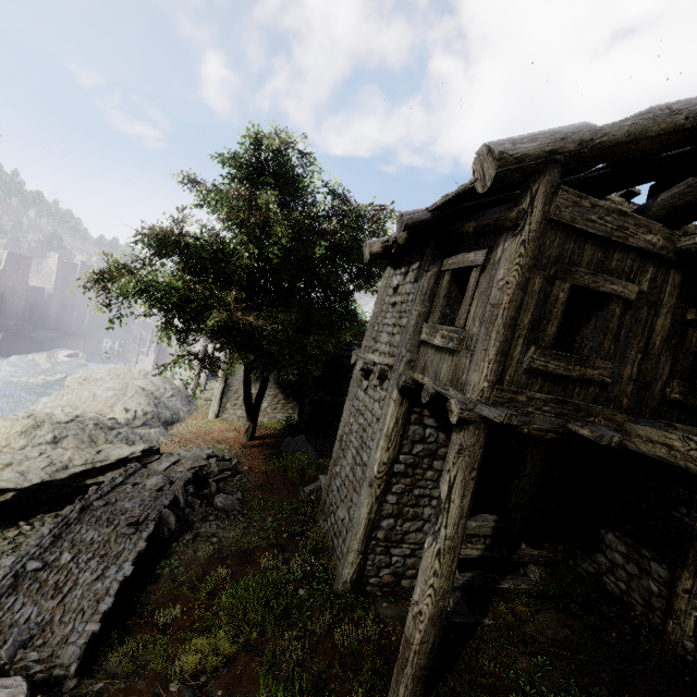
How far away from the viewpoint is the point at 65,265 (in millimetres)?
60094

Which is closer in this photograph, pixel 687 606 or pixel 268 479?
pixel 687 606

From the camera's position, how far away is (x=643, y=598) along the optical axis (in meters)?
6.31

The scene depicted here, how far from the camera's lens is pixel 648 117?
453 centimetres

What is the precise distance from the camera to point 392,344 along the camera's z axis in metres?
7.62

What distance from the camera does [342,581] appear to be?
6754 millimetres

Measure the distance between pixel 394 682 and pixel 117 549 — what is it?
6.05m

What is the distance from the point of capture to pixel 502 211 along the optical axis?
4.83 m

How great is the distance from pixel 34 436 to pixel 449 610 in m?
13.6

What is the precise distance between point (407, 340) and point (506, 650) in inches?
209

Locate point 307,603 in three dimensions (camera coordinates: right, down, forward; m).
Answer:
(-0.76, 4.74, 6.47)

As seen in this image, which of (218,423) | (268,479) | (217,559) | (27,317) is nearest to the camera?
(217,559)

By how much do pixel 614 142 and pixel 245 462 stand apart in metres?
14.4

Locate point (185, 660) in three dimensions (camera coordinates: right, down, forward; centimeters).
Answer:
(-240, 460, 514)

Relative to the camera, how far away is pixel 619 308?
4.86 m

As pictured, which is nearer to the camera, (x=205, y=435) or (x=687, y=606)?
(x=687, y=606)

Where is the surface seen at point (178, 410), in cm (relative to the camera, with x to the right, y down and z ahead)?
(-1032, 372, 2109)

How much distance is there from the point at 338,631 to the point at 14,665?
4608mm

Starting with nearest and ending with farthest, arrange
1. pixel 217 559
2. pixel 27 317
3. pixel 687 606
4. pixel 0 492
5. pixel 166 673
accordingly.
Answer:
pixel 166 673 < pixel 687 606 < pixel 217 559 < pixel 0 492 < pixel 27 317

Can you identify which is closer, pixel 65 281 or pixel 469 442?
pixel 469 442

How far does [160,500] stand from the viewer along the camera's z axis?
9.17 m

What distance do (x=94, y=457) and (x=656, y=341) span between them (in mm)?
14579

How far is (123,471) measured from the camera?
34.6ft
